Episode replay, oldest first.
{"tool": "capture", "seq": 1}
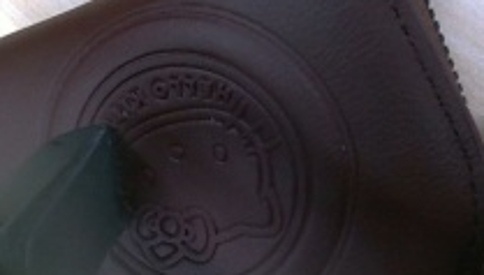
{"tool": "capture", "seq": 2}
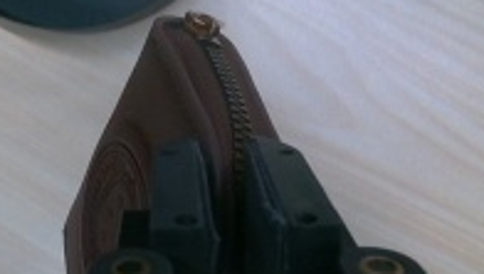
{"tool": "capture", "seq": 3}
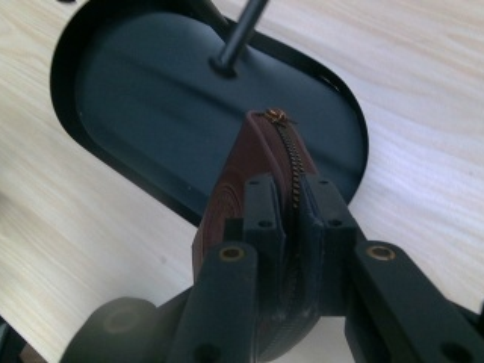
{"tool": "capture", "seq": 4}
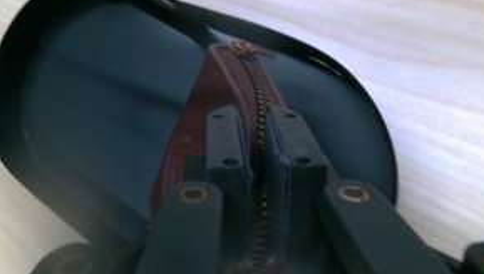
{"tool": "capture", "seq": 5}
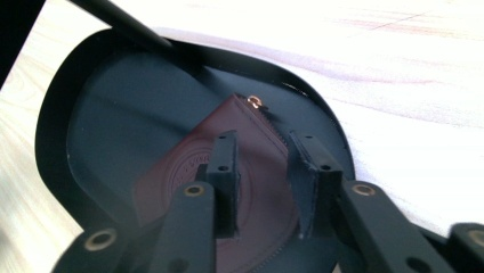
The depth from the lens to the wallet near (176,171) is 5.8 inches.
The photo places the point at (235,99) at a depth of 5.4 inches.
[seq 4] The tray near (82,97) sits 10.4 inches from the camera.
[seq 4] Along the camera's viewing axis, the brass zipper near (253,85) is 5.0 inches out.
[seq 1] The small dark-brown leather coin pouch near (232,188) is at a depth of 3.7 inches.
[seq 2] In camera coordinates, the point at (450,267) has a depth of 10.5 inches.
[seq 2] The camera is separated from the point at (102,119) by 10.0 inches.
